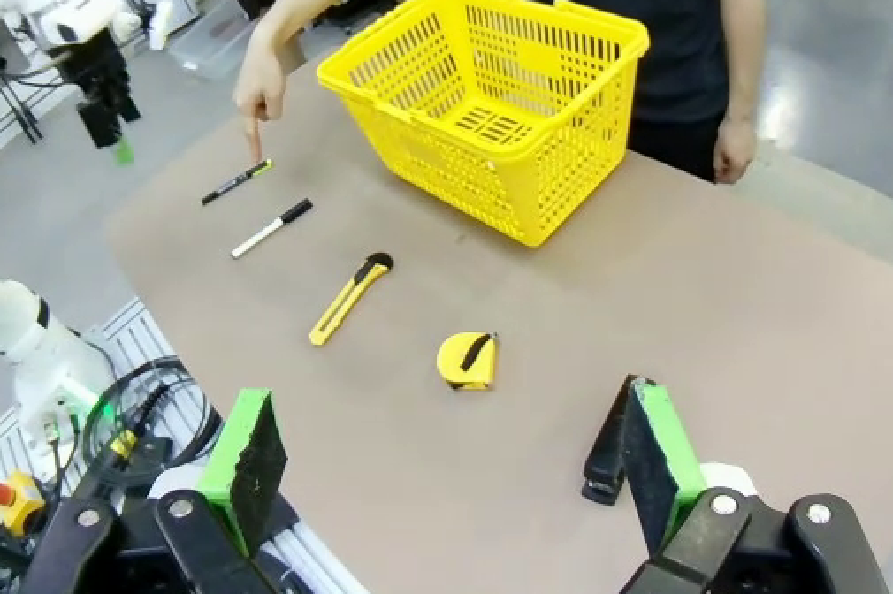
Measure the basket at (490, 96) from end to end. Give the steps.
True size ≈ 37.2 cm
Endpoints: (375, 24), (623, 156)
Size in the image = √((623 - 375)² + (156 - 24)²) = 281 px
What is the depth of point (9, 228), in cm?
286.6
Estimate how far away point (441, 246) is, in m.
0.79
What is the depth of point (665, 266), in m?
0.68
